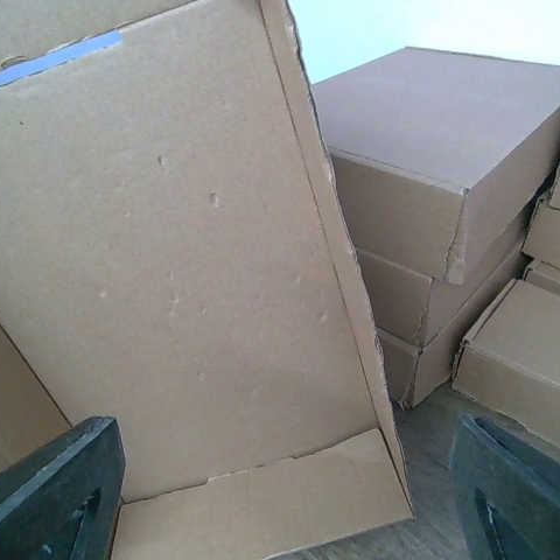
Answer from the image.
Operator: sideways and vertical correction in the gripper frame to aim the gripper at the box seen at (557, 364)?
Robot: right: 186 millimeters; down: 111 millimeters
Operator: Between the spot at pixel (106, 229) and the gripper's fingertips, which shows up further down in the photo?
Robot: the gripper's fingertips
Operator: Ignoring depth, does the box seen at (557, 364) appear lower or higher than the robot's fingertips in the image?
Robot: higher
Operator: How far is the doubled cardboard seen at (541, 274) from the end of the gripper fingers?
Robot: 367 millimeters
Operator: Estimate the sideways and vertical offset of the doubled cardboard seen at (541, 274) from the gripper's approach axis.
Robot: right: 218 millimeters; down: 87 millimeters
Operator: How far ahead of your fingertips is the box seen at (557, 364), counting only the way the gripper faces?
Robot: 186 millimeters
